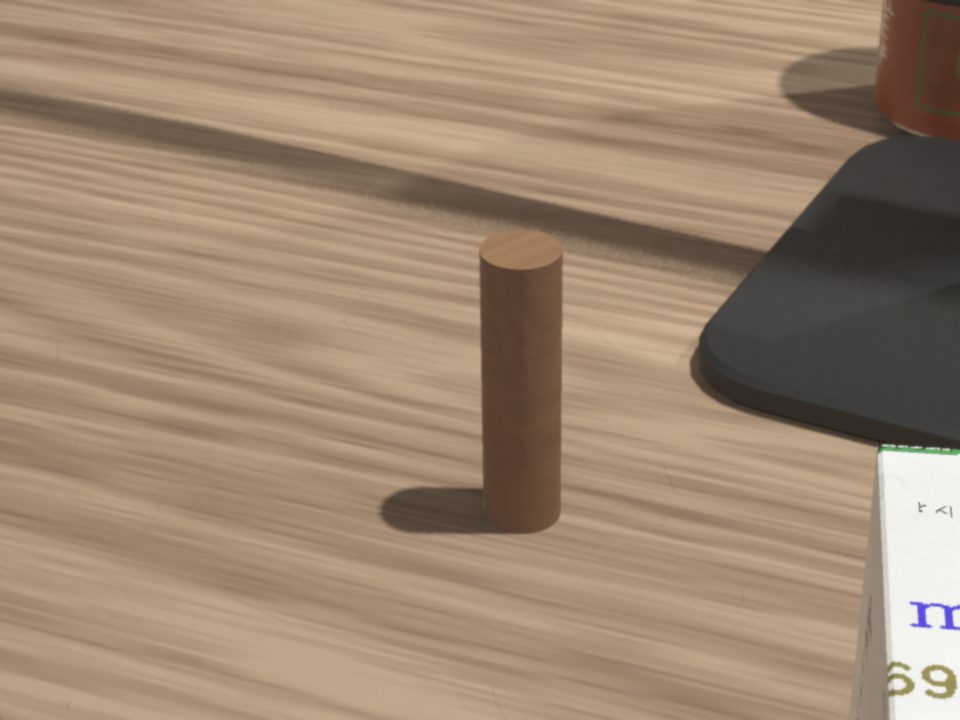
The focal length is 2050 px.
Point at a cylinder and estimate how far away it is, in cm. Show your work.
Position in the image: (521, 379)
Opposite edges: (521, 230), (521, 533)
Apparent size = 533 - 230 = 303 px
Real size: about 7.6 cm
Depth = focal length * real size / apparent size = 2050 * 7.6 / 303 = 51.4 cm
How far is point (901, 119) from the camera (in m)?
0.684
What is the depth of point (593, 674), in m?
0.453
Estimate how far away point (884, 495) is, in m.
0.353
